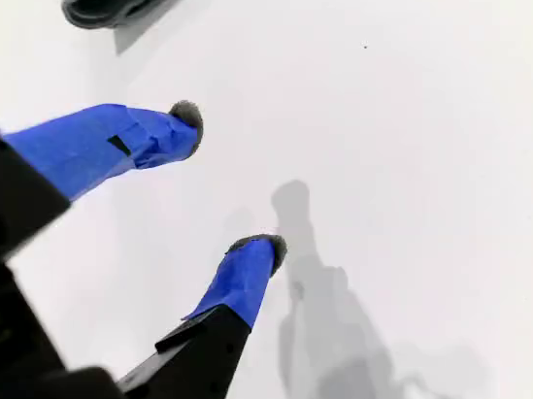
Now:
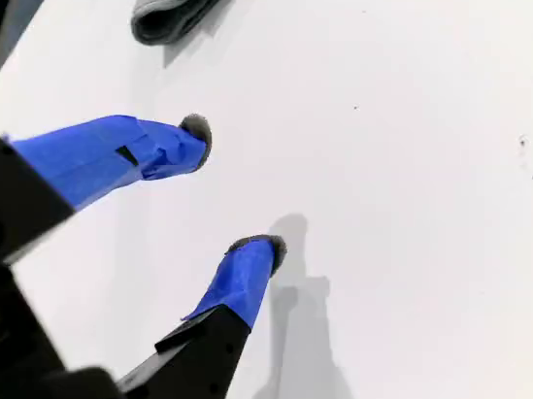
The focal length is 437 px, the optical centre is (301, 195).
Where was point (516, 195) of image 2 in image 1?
out of view
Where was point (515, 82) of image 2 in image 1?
out of view
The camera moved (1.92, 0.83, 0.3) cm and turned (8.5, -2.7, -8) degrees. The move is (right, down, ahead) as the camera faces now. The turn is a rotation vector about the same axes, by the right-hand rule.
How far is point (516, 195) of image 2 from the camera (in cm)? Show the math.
Same point in image 1: out of view, so can't triangulate
Estimated depth ≈ 11.8 cm
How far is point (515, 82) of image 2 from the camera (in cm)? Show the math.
Same point in image 1: out of view, so can't triangulate
Estimated depth ≈ 12.6 cm
